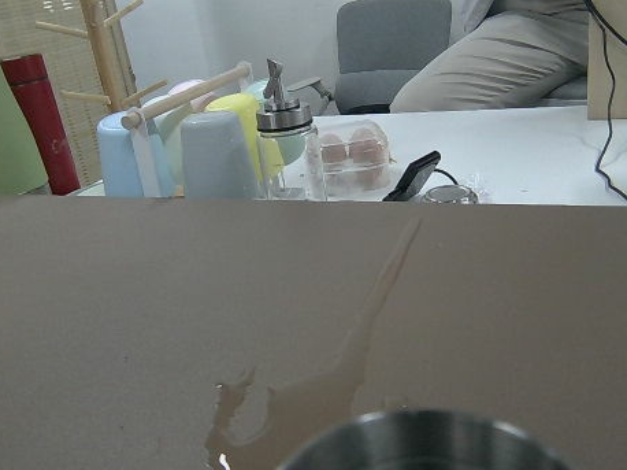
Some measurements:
Operator: What depth would a depth sensor at the camera report for point (389, 7)? Report lengths in m. Roughly is fine. Digits only.
Robot: 2.17
Operator: Can you tell how far point (41, 251) is from the camera? Report lengths in m. Roughly is fine. Digits only.
Robot: 0.50
Operator: How far is point (433, 232) away from point (355, 140)? Report lengths in m. Roughly is fine. Digits only.
Robot: 0.42
Operator: How far is point (488, 129) beyond point (433, 232) as seen from the camera? Report lengths in m. Roughly is fine. Digits only.
Robot: 0.56
Operator: How far off is point (355, 140) from whoever took this picture? Report lengths in m. Roughly is fine. Digits only.
Robot: 0.84
Operator: Give me the range from the camera to point (430, 254). Report lengths in m. Roughly is fine. Digits only.
Robot: 0.41
Operator: Along the viewing direction, how far away is point (59, 310)? Report lengths in m. Roughly is fine. Digits only.
Robot: 0.41
